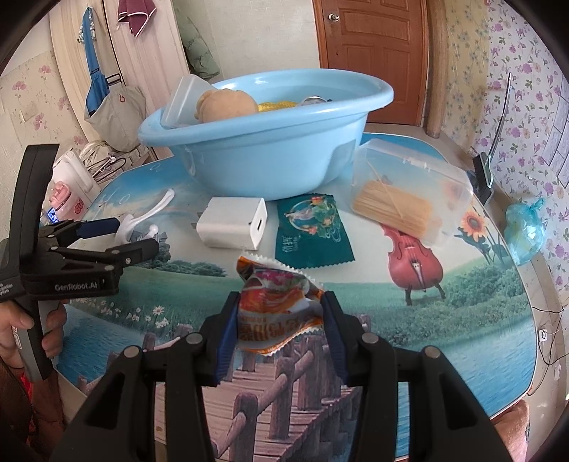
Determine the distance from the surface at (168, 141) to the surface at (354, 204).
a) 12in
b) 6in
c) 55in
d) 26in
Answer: b)
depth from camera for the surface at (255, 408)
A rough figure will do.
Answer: 4in
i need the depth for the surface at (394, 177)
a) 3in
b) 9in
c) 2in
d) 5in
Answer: d)
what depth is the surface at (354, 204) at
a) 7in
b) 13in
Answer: a)
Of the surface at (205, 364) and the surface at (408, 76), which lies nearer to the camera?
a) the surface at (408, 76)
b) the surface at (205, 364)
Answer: b)
